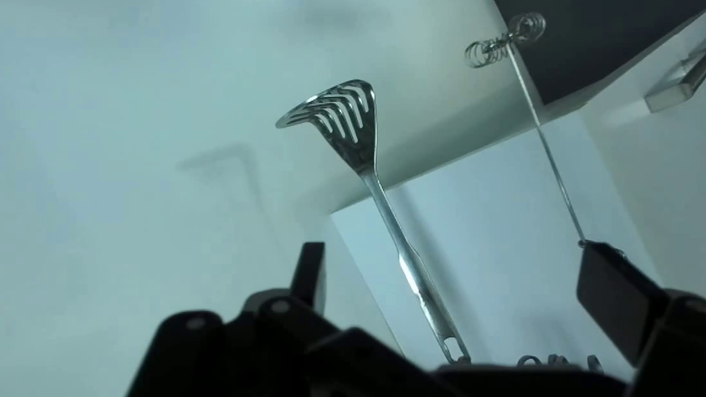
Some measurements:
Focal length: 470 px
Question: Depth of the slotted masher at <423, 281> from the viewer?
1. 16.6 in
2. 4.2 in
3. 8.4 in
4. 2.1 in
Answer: 1

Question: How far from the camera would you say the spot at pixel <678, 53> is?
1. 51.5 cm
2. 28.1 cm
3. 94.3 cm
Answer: 1

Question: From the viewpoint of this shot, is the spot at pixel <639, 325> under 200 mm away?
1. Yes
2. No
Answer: 1

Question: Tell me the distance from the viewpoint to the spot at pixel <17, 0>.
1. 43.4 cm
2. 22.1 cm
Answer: 1

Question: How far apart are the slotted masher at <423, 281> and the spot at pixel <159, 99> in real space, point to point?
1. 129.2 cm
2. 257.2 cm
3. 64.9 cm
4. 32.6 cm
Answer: 4

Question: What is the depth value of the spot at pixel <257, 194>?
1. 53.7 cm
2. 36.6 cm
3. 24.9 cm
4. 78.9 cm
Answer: 1

